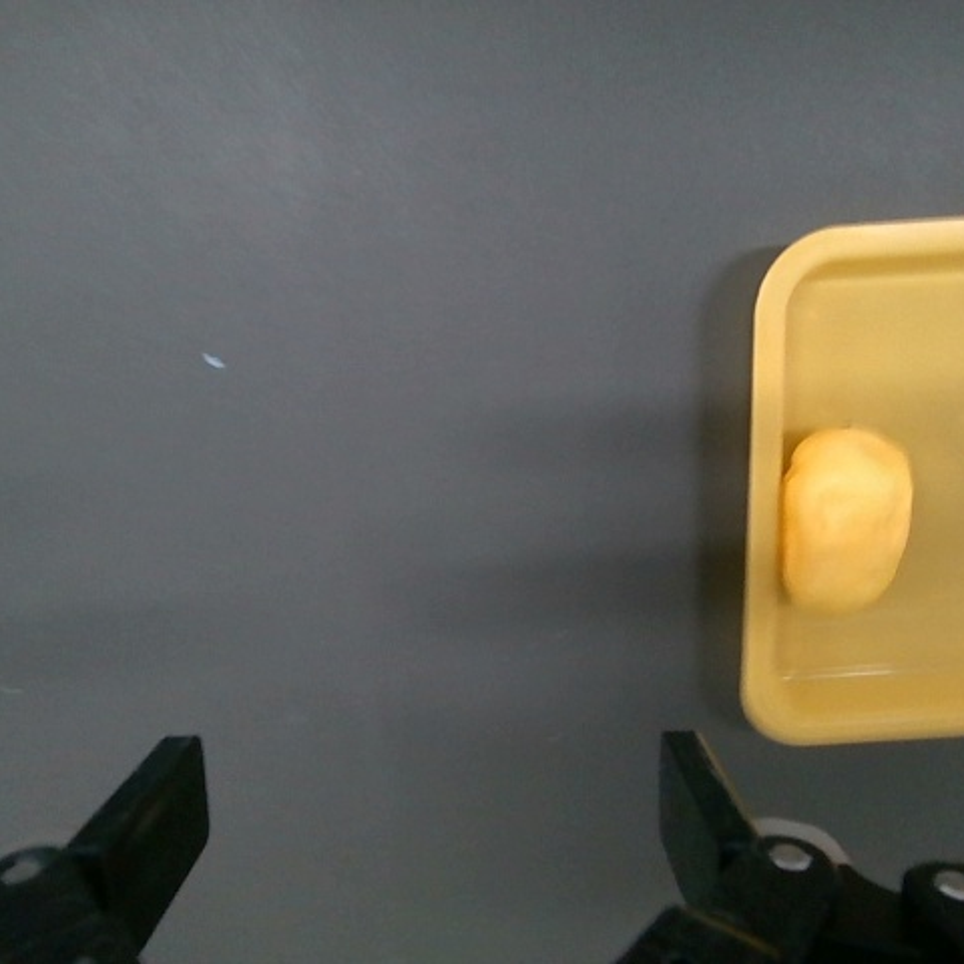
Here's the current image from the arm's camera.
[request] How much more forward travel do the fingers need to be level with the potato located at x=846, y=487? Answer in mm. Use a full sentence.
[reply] Projected onto the approach axis, the distance from the fingertips to the potato located at x=846, y=487 comes to 198 millimetres.
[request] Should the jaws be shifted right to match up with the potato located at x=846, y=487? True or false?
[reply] True.
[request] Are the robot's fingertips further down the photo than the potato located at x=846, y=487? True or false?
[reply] True.
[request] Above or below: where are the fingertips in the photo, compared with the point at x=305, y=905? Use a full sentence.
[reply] In the photo, the fingertips are above the point at x=305, y=905.
